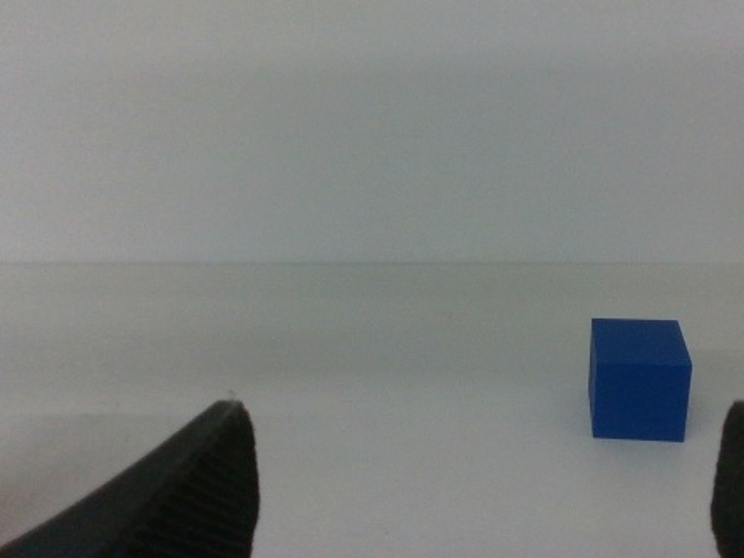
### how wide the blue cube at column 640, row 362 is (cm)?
Approximately 5.2 centimeters.

